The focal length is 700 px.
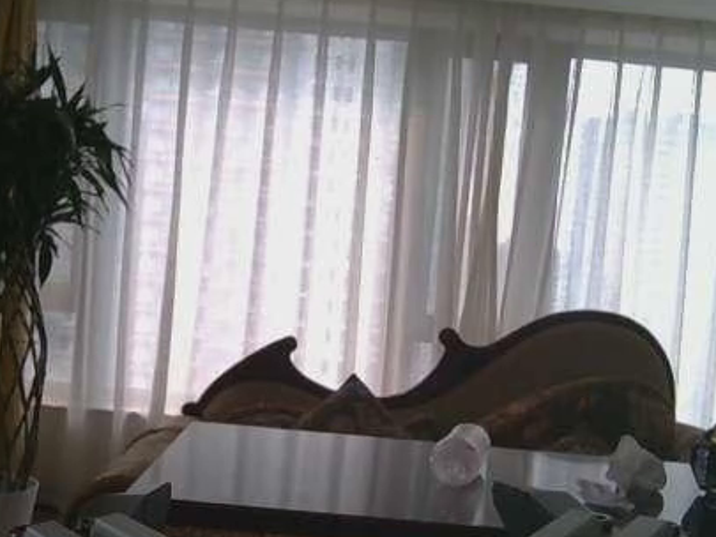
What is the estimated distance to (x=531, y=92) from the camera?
10.222 feet

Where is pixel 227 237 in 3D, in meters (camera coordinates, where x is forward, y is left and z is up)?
(2.946, 0.561, 0.130)

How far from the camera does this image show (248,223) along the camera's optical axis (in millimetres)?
2957

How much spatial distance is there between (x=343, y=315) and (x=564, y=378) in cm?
100.1

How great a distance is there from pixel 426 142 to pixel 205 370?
1.348m

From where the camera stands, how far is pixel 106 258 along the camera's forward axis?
2901mm

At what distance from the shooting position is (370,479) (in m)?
0.847

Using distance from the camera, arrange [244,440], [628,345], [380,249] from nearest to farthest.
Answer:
[244,440] → [628,345] → [380,249]

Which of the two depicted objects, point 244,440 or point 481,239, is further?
point 481,239

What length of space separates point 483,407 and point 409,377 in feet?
2.273

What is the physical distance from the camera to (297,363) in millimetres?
2927

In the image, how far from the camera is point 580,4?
2898 mm

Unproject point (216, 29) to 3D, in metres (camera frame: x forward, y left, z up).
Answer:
(2.977, 0.601, 1.002)

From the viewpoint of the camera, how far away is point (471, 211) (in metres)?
3.054

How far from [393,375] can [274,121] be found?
119.0 centimetres

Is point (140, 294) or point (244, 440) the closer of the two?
point (244, 440)

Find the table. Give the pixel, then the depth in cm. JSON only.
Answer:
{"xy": [315, 477], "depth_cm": 82.5}

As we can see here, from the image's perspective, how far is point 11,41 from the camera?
2.750m
